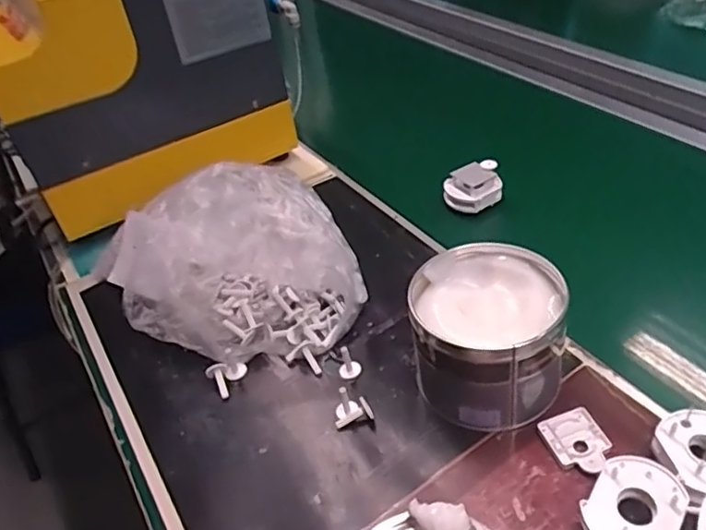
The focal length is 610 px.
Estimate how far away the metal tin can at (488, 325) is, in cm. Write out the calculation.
Edges: (488, 242), (488, 431)
Real size ≈ 16.5 cm
Size in pixels = 431 - 242 = 189 px
Distance = focal length · real size / size in pixels = 610 · 16.5 / 189 = 53.3 cm
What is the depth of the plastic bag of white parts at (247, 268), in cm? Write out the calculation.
Edges: (91, 273), (362, 273)
Real size ≈ 28.5 cm
Size in pixels = 362 - 91 = 271 px
Distance = focal length · real size / size in pixels = 610 · 28.5 / 271 = 64.2 cm
